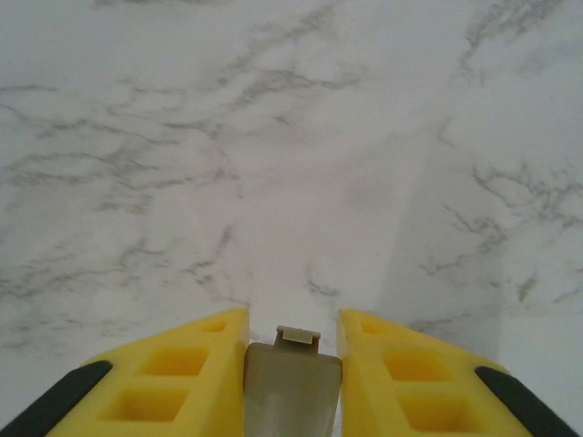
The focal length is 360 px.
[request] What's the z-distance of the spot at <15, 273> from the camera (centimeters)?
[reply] 15.8 cm
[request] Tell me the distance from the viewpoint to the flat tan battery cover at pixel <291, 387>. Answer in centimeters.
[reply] 8.4 cm
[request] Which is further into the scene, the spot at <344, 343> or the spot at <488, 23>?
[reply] the spot at <488, 23>
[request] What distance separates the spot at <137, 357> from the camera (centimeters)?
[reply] 6.6 cm
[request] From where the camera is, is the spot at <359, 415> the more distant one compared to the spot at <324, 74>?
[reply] no
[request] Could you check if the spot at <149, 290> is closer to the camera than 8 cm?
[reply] no
